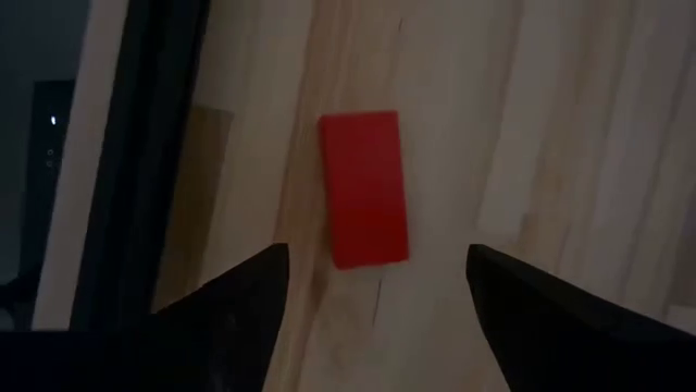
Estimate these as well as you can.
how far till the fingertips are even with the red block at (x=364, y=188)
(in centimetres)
About 3.3 cm.
